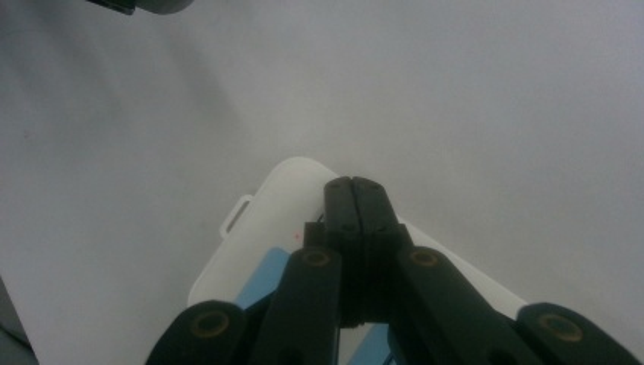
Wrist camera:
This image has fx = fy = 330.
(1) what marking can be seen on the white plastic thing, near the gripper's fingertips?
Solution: there's a tiny red dot on it.
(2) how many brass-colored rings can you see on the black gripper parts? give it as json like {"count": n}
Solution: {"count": 4}
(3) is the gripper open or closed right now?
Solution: the gripper is closed, with its two fingertips pressed together.
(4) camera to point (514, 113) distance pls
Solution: 142 millimetres.
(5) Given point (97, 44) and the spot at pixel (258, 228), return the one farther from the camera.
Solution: Point (97, 44).
